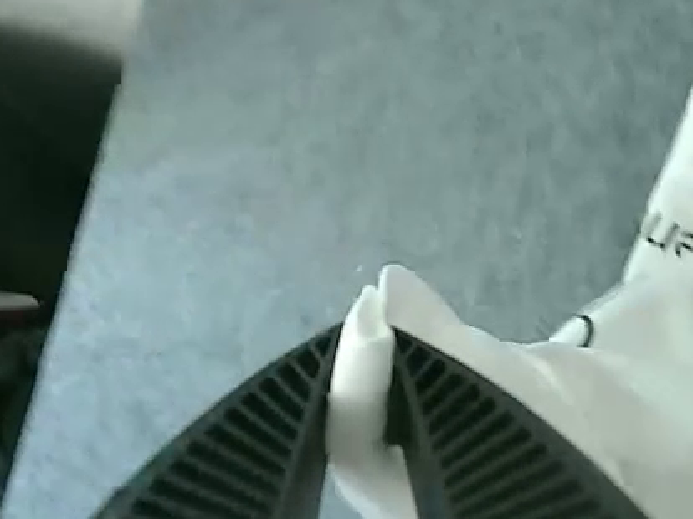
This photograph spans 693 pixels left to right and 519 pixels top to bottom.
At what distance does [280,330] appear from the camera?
444mm

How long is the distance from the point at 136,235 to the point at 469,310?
0.857ft

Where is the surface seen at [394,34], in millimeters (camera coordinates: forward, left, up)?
(486, -31, 147)

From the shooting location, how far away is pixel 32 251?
2.760 ft

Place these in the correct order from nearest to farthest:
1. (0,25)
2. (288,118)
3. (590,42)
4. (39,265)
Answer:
(590,42)
(288,118)
(0,25)
(39,265)

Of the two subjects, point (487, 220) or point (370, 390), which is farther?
point (487, 220)

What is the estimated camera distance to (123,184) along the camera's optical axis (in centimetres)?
56.6

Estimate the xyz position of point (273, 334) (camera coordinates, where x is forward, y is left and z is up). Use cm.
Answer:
(44.5, 4.2, -4.3)

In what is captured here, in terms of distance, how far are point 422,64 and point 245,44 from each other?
158mm

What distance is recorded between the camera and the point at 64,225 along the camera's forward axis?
2.753 ft

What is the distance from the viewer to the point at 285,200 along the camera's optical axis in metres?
0.479

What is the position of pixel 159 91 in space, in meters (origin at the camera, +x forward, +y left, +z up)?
(0.586, 0.142, 0.128)

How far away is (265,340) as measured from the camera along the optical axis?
44.6cm

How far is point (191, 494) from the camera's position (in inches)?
3.72

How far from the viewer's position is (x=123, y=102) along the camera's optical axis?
60.4cm

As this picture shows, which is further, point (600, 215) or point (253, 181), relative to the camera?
point (253, 181)

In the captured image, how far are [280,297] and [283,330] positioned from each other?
0.85 inches

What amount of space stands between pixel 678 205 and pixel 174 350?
1.004 ft

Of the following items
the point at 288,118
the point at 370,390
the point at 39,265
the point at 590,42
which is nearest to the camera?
the point at 370,390

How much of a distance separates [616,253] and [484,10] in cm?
18.6

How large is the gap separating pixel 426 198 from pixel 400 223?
2.0cm

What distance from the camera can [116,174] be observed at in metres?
0.574

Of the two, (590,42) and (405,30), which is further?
(405,30)
